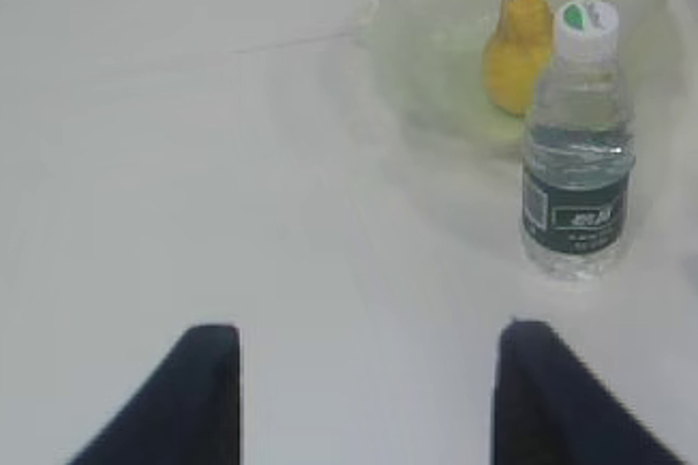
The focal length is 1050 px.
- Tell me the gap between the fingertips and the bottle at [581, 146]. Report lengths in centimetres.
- 44 cm
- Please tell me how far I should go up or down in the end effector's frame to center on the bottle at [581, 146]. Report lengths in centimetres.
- down: 14 cm
